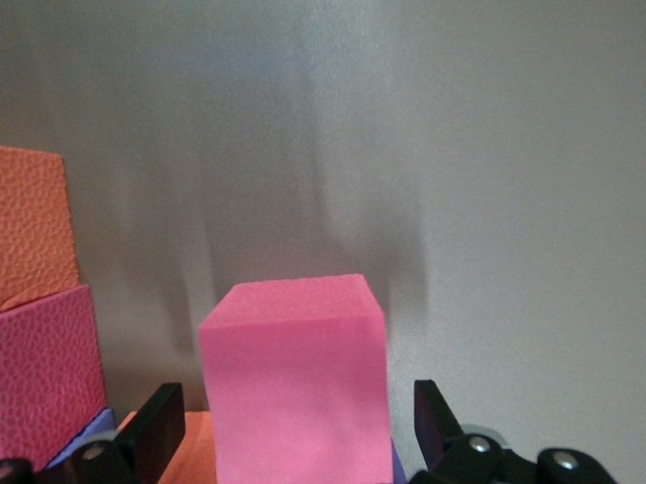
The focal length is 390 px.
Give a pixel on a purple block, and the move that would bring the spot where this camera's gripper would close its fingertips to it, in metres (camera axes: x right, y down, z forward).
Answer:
(98, 425), offset (-0.093, 0.023, 0.012)

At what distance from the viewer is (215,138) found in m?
0.18

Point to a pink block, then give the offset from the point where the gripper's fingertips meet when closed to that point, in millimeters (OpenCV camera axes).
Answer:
(296,389), offset (2, -16, -47)

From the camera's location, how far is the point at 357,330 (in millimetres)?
115

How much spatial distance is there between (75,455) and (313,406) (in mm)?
64

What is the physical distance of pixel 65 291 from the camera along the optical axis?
6.63 inches

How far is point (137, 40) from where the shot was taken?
17.3cm

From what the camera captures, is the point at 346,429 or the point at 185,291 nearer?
the point at 346,429

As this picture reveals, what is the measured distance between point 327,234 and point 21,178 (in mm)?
126

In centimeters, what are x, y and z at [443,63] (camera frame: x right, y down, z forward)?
(5.3, -8.2, 17.5)

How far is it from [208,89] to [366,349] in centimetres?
13.4

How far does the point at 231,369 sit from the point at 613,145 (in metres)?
0.19

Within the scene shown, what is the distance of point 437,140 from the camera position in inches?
7.01

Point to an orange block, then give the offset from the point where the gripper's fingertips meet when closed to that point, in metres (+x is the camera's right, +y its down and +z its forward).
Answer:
(35,223), offset (-0.106, -0.068, -0.007)

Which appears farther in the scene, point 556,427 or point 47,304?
point 556,427

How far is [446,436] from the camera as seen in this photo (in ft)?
0.37

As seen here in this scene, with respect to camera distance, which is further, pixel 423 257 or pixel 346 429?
pixel 423 257

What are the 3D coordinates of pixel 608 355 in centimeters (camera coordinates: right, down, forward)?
(13.8, 5.5, 18.8)

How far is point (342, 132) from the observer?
17.7cm

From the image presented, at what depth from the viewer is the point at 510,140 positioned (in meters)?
0.18
